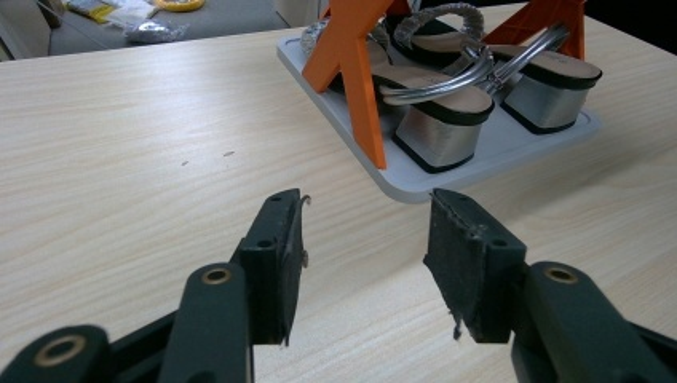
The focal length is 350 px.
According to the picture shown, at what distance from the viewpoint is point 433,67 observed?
0.370 meters

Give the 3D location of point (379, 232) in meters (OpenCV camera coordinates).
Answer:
(0.029, 0.027, 0.228)

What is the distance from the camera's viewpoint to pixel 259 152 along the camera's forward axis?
27.5 centimetres

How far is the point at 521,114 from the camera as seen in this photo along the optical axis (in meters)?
0.307

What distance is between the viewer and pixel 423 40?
0.385m

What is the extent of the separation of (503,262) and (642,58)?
1.834 feet

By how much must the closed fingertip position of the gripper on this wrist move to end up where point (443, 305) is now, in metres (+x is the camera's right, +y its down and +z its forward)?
(0.050, 0.059, 0.084)

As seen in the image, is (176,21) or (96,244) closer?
(96,244)

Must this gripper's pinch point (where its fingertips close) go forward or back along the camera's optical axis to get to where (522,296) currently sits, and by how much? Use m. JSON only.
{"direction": "back", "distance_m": 0.044}

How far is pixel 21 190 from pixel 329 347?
0.232 m

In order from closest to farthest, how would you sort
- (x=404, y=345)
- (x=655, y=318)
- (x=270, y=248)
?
(x=270, y=248) → (x=404, y=345) → (x=655, y=318)

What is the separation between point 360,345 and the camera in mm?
175

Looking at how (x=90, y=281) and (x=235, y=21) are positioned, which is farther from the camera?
(x=235, y=21)

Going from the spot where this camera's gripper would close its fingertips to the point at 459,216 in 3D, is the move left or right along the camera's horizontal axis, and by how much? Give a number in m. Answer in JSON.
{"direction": "right", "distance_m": 0.020}

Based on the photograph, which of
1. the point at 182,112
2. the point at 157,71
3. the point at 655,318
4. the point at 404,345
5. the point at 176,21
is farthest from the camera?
the point at 176,21

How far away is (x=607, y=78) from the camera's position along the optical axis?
40.4 cm

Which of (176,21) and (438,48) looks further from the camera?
(176,21)

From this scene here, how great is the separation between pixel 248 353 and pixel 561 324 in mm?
49

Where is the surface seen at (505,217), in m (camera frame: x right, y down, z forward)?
(0.124, 0.020, 0.251)

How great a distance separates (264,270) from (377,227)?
6.47 inches

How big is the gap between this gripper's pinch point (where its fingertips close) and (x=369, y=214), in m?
0.126

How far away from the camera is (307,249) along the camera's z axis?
0.211 meters

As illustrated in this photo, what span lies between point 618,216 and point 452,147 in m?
0.144

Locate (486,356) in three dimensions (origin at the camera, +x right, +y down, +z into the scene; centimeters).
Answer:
(7.9, 8.7, 17.9)

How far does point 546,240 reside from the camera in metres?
0.241

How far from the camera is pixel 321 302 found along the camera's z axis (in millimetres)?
188

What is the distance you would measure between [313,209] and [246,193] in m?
0.051
